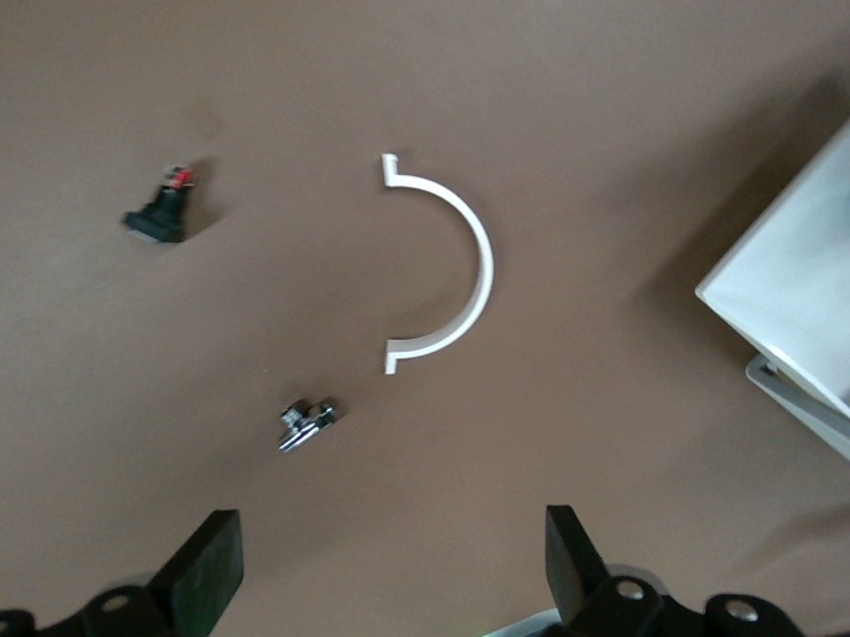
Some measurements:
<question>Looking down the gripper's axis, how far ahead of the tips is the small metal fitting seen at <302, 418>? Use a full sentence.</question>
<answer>In the gripper's forward direction, the gap from the tips to the small metal fitting seen at <302, 418> measures 32.5 cm.</answer>
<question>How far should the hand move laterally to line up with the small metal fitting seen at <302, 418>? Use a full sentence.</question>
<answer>To be in line with the small metal fitting seen at <302, 418>, the fingertips should slide 11.2 cm left.</answer>
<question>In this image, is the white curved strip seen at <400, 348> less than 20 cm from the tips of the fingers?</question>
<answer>nope</answer>
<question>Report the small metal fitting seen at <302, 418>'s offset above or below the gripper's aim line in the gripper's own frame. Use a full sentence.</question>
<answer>The TCP, moving up or down in the tool frame to center on the small metal fitting seen at <302, 418>, needs to go 5.7 cm down.</answer>
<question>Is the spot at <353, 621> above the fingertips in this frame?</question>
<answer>Nope.</answer>
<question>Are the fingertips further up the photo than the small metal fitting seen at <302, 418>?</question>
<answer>Nope.</answer>
